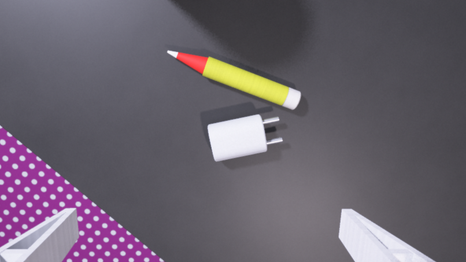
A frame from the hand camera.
Prompt: need to line the fingers up with the charger at (240, 137), which way, left or right?
Response: right

Prompt: Tell me whether the jaws would still fall short of the marker at (241, 80) once pushed 0.4 m along their axis.
Response: no

Prompt: Pixel (465, 60): offset from the fingertips, in the hand frame, in meters? Just the number. Use signs: + is right and up and forward.
Response: 0.225, 0.059, 0.177

Prompt: Teleop check — nudging the hand 0.27 m forward, would it still be short of the charger at (240, 137)?
Response: no

